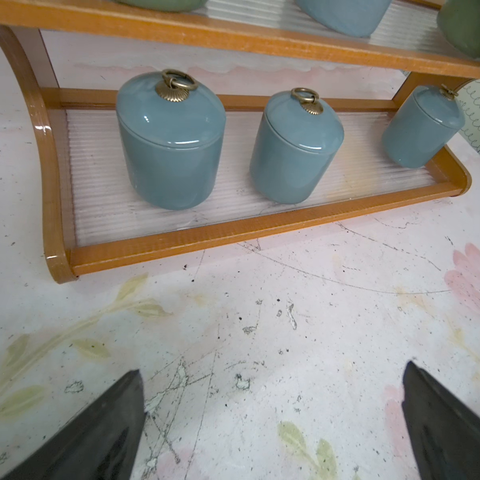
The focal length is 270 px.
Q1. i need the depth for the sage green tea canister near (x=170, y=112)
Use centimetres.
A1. 18.1 centimetres.

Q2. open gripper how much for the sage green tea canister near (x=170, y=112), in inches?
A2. 2.9 inches.

